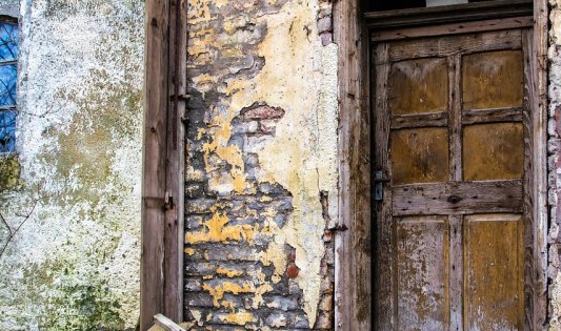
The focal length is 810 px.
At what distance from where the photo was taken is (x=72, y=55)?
18.9 feet

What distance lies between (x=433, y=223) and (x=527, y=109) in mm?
889

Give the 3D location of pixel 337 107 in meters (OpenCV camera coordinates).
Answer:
(0.34, -0.35, 4.84)

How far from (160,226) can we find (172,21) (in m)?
1.33

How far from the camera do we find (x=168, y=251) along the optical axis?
5.21 m

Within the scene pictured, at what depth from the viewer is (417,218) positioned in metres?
4.96

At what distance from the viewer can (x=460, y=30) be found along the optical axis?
192 inches

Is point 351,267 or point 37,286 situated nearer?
point 351,267

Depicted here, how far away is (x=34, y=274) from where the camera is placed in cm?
579

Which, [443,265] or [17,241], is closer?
[443,265]

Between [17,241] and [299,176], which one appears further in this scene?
[17,241]

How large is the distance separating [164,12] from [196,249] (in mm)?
1538

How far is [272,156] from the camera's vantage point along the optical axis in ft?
16.5

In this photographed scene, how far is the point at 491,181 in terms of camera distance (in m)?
4.75

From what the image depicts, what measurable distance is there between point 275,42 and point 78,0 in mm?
1613

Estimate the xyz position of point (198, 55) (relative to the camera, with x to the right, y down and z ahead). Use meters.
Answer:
(-0.53, -0.72, 5.28)

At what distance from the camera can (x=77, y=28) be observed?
5.77 meters

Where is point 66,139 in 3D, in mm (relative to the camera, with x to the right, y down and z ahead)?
(-1480, -185, 5745)

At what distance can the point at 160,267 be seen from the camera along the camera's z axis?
5.16 metres

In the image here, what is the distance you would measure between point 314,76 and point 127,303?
1973 mm

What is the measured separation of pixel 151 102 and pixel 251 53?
0.70 meters
